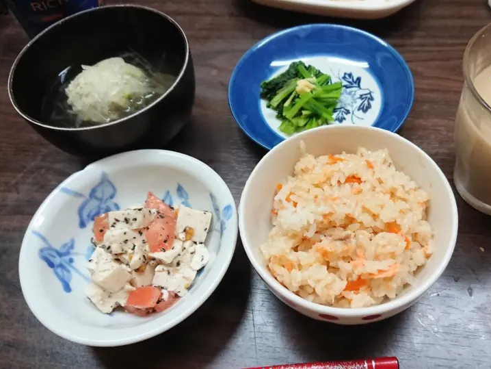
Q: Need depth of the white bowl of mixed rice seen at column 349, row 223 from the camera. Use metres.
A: 0.319 metres.
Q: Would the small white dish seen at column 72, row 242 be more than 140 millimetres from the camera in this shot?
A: Yep.
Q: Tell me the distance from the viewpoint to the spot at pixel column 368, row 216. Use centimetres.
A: 31.5 centimetres.
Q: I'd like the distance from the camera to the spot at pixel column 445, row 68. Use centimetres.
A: 44.3 centimetres.
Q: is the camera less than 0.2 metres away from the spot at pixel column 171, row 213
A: Nope.
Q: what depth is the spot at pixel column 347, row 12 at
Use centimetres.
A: 46.8 centimetres.
